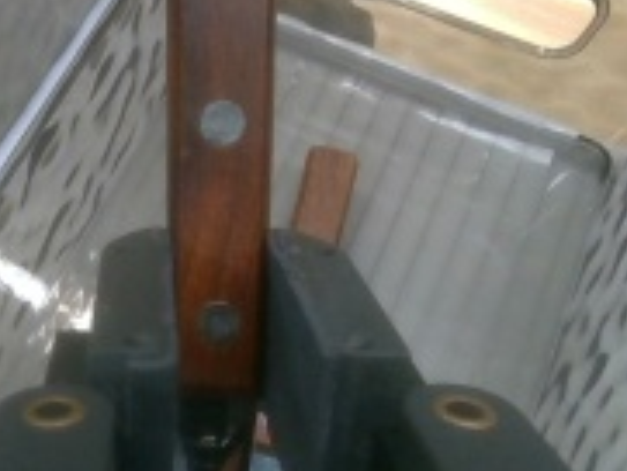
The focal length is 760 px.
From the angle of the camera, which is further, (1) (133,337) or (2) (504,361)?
(2) (504,361)

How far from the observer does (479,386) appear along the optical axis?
0.808 feet

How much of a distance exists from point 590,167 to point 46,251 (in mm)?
185

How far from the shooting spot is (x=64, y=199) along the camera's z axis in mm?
204

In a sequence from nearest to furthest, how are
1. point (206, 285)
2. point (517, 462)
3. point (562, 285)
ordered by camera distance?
point (517, 462) → point (206, 285) → point (562, 285)

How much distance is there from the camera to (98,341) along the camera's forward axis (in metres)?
0.073

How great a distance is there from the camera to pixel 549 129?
281mm

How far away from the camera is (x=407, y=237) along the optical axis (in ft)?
0.858

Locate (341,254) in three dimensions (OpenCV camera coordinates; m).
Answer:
(0.003, 0.002, 0.094)

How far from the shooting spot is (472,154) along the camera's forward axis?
0.278 m

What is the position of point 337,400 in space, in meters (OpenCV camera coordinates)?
(0.002, 0.016, 0.074)

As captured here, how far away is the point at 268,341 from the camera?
91 mm

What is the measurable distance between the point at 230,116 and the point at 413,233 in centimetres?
18.1

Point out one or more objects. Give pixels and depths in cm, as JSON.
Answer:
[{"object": "wooden-handled utensil", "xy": [216, 84], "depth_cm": 8.6}]

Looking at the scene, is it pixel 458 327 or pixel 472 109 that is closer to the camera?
pixel 458 327

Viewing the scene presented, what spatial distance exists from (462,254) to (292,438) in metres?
0.187

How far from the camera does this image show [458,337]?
0.251m

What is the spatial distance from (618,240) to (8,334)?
181 millimetres
